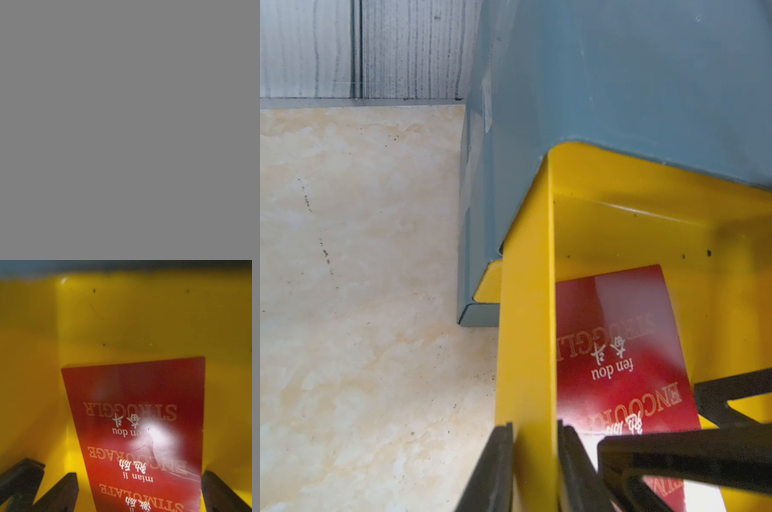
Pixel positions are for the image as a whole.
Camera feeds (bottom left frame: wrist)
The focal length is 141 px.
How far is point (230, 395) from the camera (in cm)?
7.2
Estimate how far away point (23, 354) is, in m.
0.073
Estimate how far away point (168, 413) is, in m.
0.082
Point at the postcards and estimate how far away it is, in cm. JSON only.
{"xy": [134, 395], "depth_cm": 8.4}
